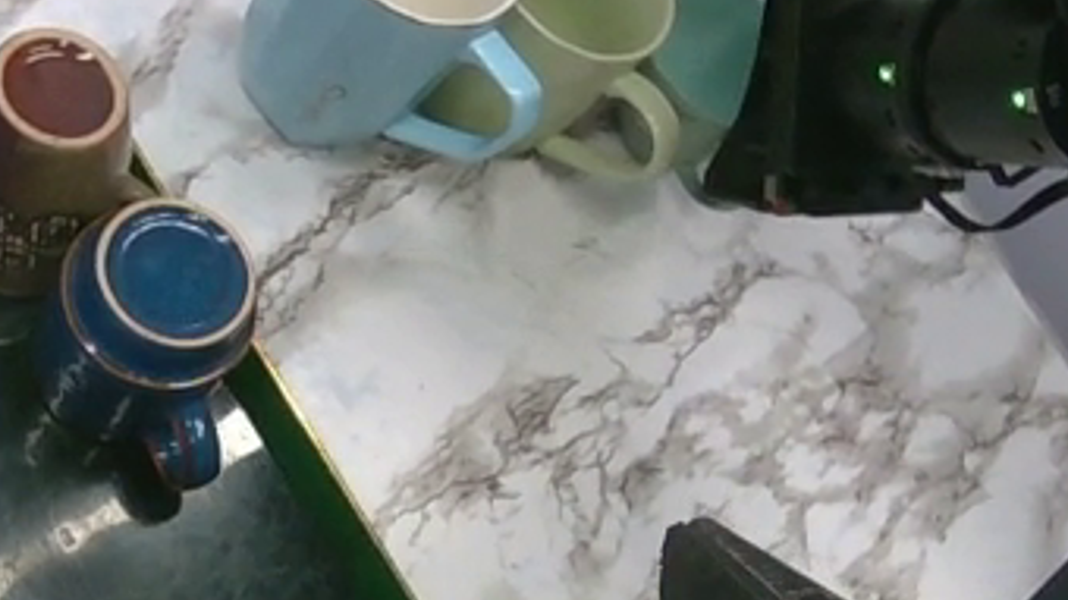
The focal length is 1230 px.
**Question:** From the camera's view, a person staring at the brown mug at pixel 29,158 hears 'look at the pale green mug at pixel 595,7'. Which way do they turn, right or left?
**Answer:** right

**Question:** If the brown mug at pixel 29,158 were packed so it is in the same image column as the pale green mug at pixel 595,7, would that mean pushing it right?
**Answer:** yes

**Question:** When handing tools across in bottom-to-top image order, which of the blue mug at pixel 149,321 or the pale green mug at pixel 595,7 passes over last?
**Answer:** the pale green mug

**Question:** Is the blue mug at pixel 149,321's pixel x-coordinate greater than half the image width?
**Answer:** no

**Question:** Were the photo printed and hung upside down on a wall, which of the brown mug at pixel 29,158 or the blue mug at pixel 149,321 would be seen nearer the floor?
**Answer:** the brown mug

